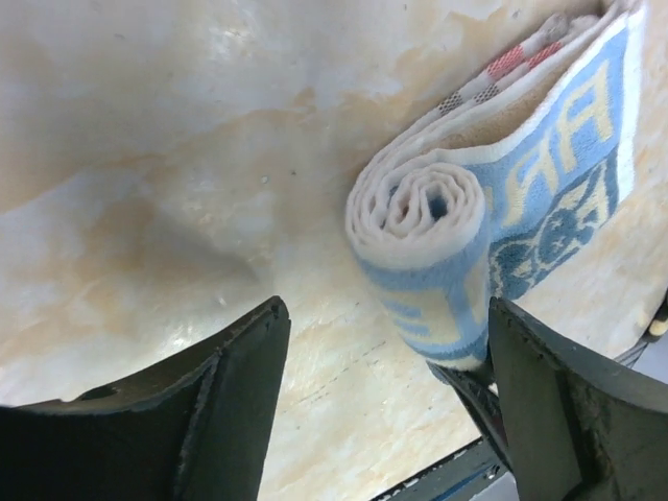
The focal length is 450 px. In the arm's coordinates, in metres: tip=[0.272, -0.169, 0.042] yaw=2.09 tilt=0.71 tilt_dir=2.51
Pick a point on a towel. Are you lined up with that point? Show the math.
Towel: at (501, 218)
Spot straight below the gripper: (374, 297)
Gap right in the picture ≈ 0.071 m
Gap up in the picture ≈ 0.003 m
Picture right, in the arm's axes = (cos(yaw), sin(yaw)) = (cos(2.09), sin(2.09)) = (-0.496, 0.868)
Picture up, in the arm's axes = (-sin(yaw), cos(yaw)) = (-0.868, -0.496)
Move = gap right * picture right + gap up * picture up = 0.071 * (-0.496, 0.868) + 0.003 * (-0.868, -0.496) = (-0.038, 0.060) m
Target = tip + move = (0.272, -0.169) + (-0.038, 0.060) = (0.234, -0.109) m
Distance to move = sqrt((-0.038)^2 + 0.060^2) = 0.071 m
Lined up (within 0.02 m)? 0.071 >= 0.02, so no
